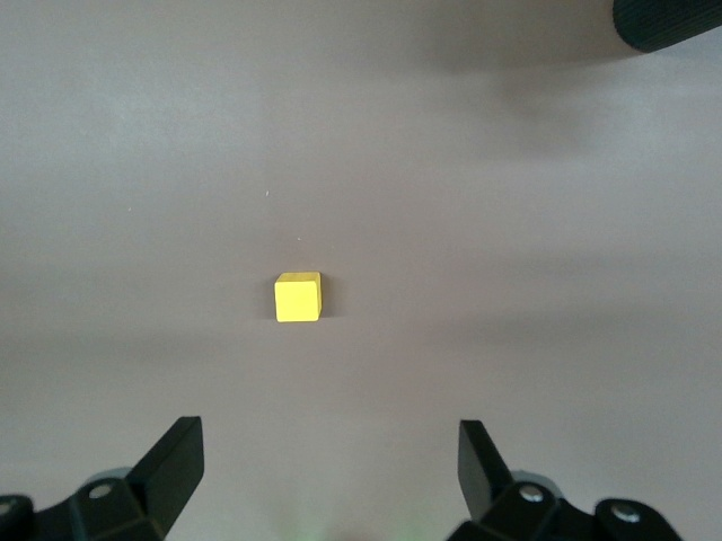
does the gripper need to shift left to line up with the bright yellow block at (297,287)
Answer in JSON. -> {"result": true}
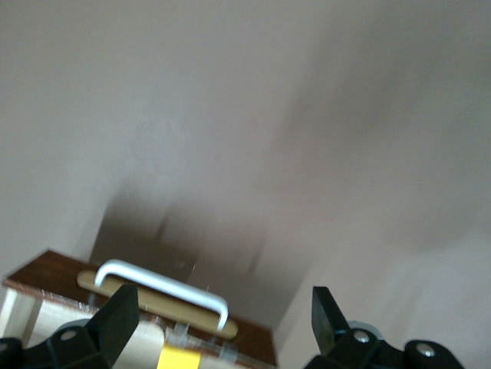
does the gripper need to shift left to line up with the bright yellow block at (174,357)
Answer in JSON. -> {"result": true}
